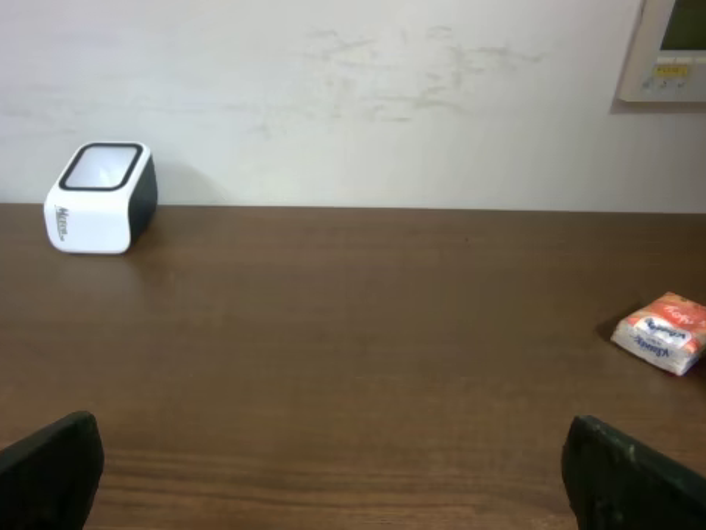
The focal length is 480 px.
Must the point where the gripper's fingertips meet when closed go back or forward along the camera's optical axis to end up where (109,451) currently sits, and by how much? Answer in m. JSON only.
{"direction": "forward", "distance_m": 0.193}

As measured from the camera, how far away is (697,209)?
0.67 metres

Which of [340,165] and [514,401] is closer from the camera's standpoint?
[514,401]

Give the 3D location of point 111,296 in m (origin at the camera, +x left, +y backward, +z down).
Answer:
(0.226, -0.435, 0.030)

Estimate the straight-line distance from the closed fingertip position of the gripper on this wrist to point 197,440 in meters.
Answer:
0.24

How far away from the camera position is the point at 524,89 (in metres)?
0.58

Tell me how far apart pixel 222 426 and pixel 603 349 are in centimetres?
30.4

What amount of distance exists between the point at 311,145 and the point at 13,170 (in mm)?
391

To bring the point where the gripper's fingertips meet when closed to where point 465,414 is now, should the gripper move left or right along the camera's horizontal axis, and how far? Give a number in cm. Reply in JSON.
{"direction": "right", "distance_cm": 8.1}

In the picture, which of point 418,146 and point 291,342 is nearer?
point 291,342

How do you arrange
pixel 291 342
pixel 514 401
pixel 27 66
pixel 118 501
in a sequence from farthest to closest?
pixel 27 66 → pixel 291 342 → pixel 514 401 → pixel 118 501

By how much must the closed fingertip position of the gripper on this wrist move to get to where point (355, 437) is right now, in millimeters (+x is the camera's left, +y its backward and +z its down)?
(-6, -211, 76)

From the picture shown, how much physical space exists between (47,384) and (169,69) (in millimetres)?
382

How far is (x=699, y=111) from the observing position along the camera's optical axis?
1.970ft

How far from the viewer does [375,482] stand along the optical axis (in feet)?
0.92

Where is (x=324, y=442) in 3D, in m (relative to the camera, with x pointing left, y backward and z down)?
(0.018, -0.303, 0.113)

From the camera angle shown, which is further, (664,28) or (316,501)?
(664,28)

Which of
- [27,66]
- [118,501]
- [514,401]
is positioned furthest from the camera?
[27,66]

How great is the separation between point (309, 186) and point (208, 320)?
0.27 meters

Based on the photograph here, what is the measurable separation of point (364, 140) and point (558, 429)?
403mm

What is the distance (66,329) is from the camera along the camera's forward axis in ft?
1.28

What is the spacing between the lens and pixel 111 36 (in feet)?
1.73

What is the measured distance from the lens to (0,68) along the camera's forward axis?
1.764 feet

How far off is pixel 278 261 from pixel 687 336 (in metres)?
0.36

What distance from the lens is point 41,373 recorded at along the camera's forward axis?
1.129 ft

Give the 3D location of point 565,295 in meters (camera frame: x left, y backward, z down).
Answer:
(-0.204, -0.468, 0.029)

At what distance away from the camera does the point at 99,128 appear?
57.7cm
